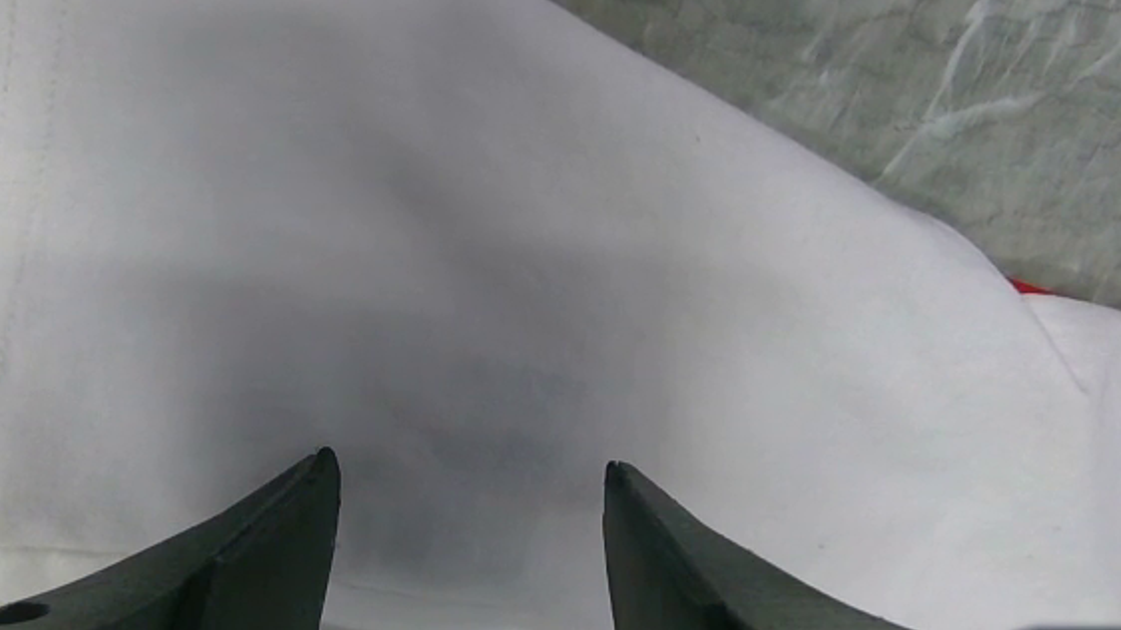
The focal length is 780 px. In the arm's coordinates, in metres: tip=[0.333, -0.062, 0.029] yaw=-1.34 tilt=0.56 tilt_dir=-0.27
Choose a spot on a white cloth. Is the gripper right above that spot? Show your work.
White cloth: at (248, 184)
Going straight down, the gripper lands at: (447, 435)
Offset right in the image ≈ -0.035 m
Offset up in the image ≈ 0.053 m
Image right, in the arm's axes = (cos(yaw), sin(yaw)) = (cos(-1.34), sin(-1.34)) = (0.229, -0.973)
Image up, in the arm's axes = (-sin(yaw), cos(yaw)) = (0.973, 0.229)
Move = offset right · image right + offset up · image up = -0.035 · (0.229, -0.973) + 0.053 · (0.973, 0.229) = (0.044, 0.046) m
Goal = tip + move = (0.333, -0.062) + (0.044, 0.046) = (0.377, -0.016) m
Length of the move = √(0.044² + 0.046²) = 0.064 m
Lined up (within 0.02 m)? 0.064 ≥ 0.02, so no
